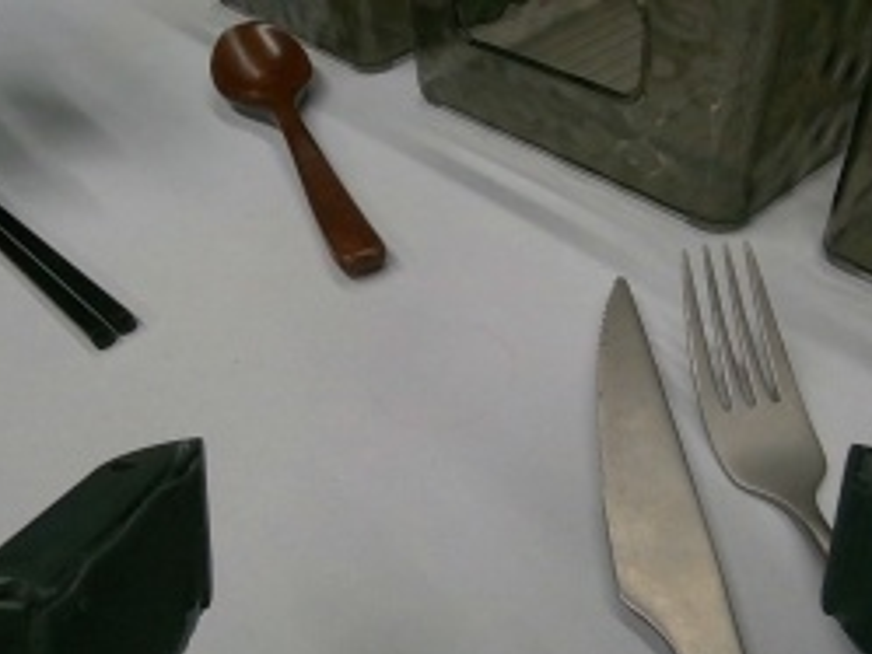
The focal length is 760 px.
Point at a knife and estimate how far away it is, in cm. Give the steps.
Pixel: (670, 582)
Endpoints: (622, 587), (715, 557)
Size in the image = √((715 − 622)² + (587 − 557)²) = 98 px
Real size ≈ 2.1 cm
Depth = focal length × real size / size in the image = 760 × 2.1 / 98 = 16.3 cm
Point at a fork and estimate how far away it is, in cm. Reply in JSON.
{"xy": [765, 435], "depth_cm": 18.1}
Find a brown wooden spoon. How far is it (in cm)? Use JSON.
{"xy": [257, 61], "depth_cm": 30.6}
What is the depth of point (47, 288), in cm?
25.2
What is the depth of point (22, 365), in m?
0.229
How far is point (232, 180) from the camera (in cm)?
28.3
